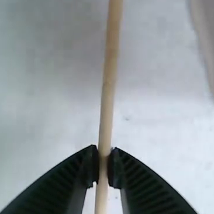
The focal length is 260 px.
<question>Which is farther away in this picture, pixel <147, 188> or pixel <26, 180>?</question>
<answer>pixel <26, 180></answer>
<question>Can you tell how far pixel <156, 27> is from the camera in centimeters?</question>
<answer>17.1</answer>
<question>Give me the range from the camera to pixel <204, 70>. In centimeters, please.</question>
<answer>17.5</answer>
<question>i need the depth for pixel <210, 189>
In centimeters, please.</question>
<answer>17.9</answer>
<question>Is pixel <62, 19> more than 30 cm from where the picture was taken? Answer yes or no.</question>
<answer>no</answer>
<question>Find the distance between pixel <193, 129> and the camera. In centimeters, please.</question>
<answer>17.7</answer>
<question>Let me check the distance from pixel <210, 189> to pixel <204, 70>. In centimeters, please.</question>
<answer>8.2</answer>
